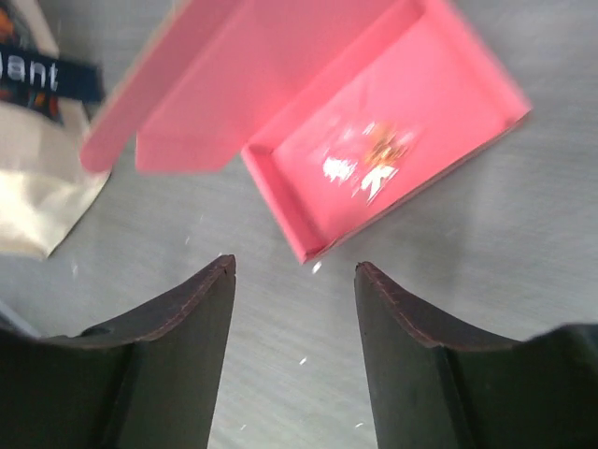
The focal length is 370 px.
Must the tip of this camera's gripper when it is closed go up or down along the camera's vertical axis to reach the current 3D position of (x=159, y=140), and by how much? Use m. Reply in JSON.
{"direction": "up", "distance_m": 0.055}

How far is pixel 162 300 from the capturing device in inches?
3.85

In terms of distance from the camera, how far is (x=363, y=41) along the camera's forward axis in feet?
0.610

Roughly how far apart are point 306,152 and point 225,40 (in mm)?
101

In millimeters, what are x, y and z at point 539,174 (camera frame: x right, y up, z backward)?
(109, 23, -165)

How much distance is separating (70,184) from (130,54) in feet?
0.401

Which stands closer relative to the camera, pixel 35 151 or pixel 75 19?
pixel 35 151

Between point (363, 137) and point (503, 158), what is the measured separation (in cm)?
7.2

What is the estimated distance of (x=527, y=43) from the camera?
0.165m

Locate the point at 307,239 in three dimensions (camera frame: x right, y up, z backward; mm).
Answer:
(4, -9, -210)

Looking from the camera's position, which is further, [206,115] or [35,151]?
[35,151]

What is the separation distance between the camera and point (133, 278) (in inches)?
12.59

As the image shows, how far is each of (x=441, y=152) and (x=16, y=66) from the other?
317mm

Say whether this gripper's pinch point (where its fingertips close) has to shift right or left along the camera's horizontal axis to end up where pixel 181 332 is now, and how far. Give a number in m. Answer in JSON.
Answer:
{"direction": "left", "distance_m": 0.025}

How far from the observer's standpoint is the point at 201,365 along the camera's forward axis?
0.338 ft

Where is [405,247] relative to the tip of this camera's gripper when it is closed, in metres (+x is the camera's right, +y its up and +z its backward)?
(0.059, 0.005, -0.048)

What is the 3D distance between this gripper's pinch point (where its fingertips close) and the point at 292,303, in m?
0.092

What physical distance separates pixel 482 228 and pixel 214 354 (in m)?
0.137

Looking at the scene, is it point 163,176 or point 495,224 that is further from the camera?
point 163,176

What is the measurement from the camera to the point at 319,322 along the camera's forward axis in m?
0.226

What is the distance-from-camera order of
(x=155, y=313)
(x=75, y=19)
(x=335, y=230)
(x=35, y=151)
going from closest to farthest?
(x=155, y=313), (x=335, y=230), (x=35, y=151), (x=75, y=19)

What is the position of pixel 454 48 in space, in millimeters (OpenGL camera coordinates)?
(77, 88, -181)

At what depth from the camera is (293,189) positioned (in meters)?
0.231

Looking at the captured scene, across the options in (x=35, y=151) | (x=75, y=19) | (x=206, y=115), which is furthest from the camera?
(x=75, y=19)

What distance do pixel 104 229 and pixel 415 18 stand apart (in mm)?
307

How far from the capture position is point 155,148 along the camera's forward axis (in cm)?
16.3

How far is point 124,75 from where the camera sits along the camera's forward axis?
31.4 cm
